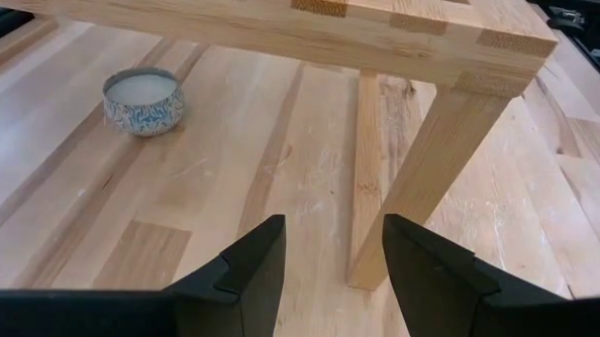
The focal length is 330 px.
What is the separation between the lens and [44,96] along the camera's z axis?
30.9 centimetres

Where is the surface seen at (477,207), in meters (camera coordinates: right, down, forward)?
(0.151, 0.033, 0.277)

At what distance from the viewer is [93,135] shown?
283 mm

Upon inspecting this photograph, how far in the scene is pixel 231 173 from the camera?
0.273 meters

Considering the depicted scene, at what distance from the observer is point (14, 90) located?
310 mm

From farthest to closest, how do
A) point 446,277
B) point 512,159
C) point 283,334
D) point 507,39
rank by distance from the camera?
1. point 512,159
2. point 283,334
3. point 507,39
4. point 446,277

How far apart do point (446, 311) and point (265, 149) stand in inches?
9.49

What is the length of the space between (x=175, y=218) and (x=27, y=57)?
277 mm

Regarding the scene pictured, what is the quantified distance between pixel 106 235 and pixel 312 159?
0.170 m

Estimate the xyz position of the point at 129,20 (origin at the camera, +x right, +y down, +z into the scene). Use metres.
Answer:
(-0.053, -0.046, 0.101)

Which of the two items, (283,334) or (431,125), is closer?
(431,125)

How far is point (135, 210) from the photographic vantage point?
23.8 centimetres

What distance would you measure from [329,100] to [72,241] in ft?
0.864

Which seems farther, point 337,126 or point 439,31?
point 337,126

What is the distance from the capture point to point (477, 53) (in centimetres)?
9.2

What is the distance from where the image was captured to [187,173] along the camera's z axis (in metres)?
0.267

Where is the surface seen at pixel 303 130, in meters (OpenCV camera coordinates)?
(0.003, -0.037, 0.319)

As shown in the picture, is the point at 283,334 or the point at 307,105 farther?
the point at 307,105

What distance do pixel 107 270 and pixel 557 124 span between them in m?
0.468

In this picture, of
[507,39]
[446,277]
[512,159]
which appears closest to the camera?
[446,277]

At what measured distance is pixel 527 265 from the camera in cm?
24.4

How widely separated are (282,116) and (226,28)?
23.2cm

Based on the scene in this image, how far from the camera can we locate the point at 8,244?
0.687ft
